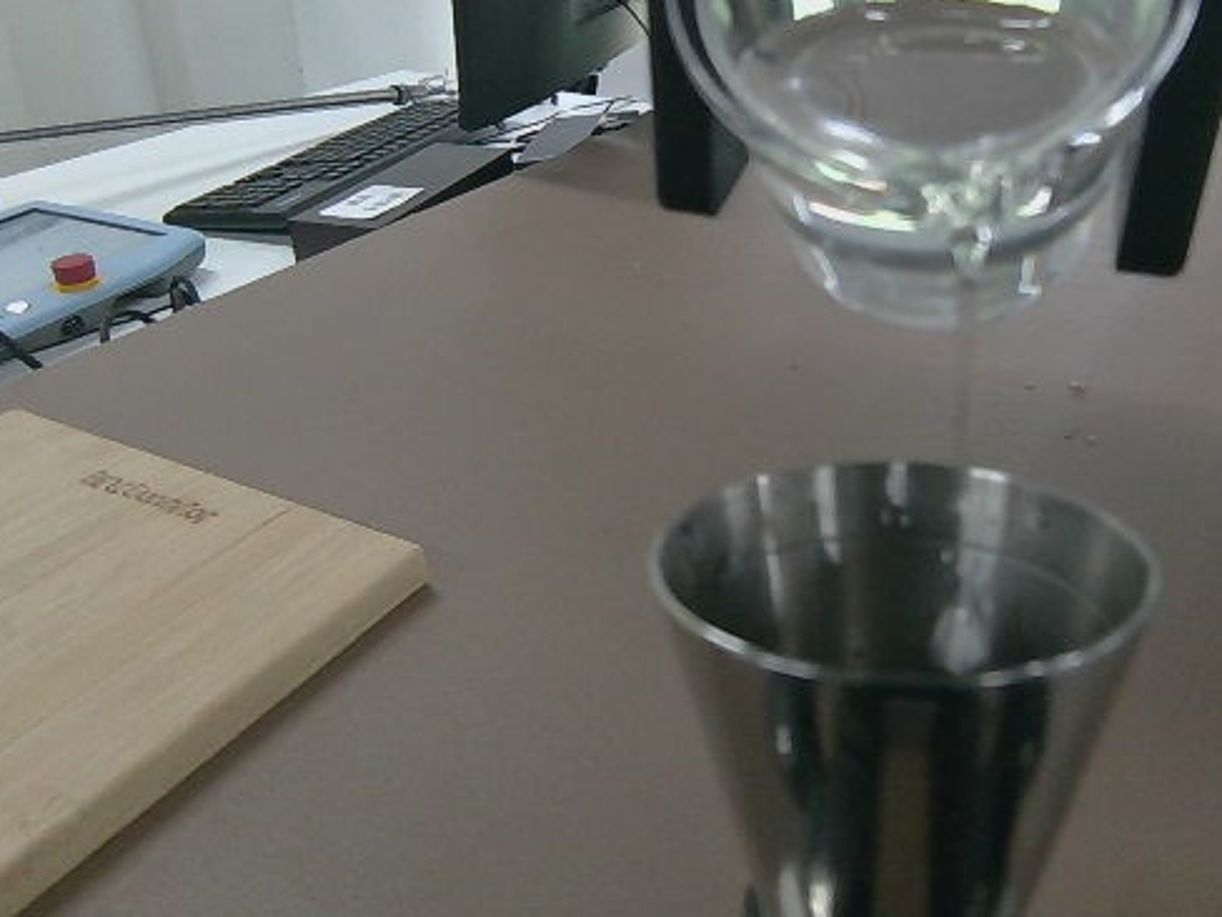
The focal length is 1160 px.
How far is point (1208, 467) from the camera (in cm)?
51.3
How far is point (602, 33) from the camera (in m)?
1.126
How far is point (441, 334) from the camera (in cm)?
63.8
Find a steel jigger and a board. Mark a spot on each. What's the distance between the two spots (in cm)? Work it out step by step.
Steel jigger: at (907, 645), depth ~ 12.4 cm
Board: at (108, 595), depth ~ 40.2 cm
Gap across the image ~ 25.4 cm
Depth gap = 40.2 - 12.4 = 27.8 cm
Distance = sqrt(gap across the image**2 + depth gap**2) = sqrt(25.4**2 + 27.8**2) = 37.7 cm
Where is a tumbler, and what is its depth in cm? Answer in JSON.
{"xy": [935, 38], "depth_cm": 11.8}
